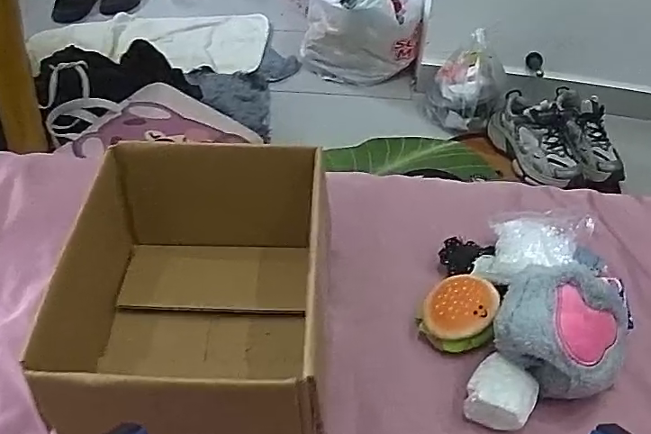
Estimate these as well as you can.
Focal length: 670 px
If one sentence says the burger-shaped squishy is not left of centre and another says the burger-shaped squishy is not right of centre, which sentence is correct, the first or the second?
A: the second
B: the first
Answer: B
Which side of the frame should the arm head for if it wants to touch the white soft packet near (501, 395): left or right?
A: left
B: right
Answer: B
